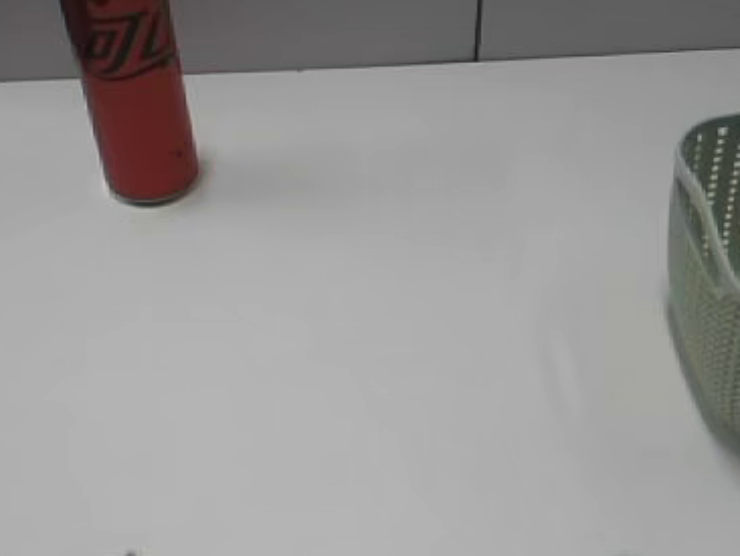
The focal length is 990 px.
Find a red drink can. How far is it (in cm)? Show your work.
Pixel: (128, 65)
Edge pixels: (81, 76), (177, 52)
Size in pixels = sqrt((177 - 81)^2 + (76 - 52)^2) = 99 px
Actual size ≈ 5.2 cm
Depth = focal length * actual size / size in pixels = 990 * 5.2 / 99 = 52.0 cm
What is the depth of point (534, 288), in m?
0.534
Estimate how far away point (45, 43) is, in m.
0.661
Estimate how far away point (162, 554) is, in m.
0.411
